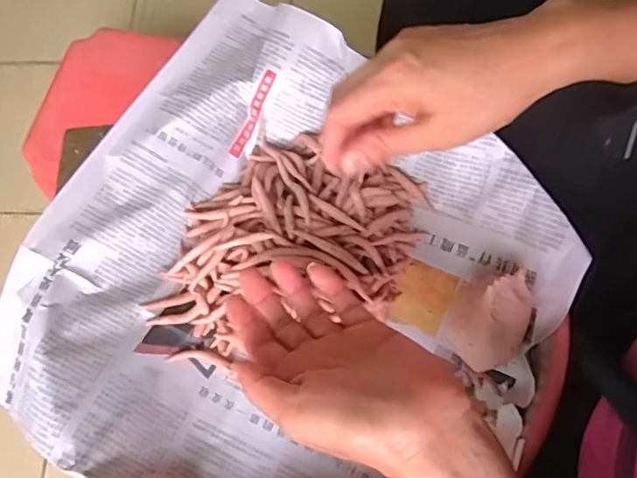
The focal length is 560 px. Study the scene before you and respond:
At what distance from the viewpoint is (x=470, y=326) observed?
1.234ft

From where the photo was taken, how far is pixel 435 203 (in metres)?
0.438

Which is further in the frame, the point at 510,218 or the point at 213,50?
the point at 213,50

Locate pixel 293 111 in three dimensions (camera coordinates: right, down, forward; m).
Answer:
(-0.020, -0.103, 0.456)

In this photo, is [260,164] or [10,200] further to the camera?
[10,200]

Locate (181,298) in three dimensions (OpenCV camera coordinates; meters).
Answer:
(-0.103, 0.045, 0.424)

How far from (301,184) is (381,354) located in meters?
0.169

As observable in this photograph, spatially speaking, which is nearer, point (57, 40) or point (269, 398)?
point (269, 398)

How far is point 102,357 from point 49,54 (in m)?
0.902

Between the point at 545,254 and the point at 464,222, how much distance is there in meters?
0.067

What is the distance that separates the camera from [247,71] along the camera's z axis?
0.450 meters

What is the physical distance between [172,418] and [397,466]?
19.5 cm

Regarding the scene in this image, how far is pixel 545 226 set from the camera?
379 mm

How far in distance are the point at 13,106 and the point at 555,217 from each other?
3.299 feet

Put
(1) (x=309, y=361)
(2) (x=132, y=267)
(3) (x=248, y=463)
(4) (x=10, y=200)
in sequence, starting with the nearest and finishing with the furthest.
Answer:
1. (1) (x=309, y=361)
2. (3) (x=248, y=463)
3. (2) (x=132, y=267)
4. (4) (x=10, y=200)

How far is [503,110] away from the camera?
30.4 centimetres

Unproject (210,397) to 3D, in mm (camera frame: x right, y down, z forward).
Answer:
(-77, 113, 404)

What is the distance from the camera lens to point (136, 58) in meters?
0.822

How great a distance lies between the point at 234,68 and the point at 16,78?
2.649 feet

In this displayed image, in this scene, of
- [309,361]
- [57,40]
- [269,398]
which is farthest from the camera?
[57,40]

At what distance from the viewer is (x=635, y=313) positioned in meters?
0.365

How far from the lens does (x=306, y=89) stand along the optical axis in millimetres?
445

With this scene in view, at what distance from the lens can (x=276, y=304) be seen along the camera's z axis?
1.161ft
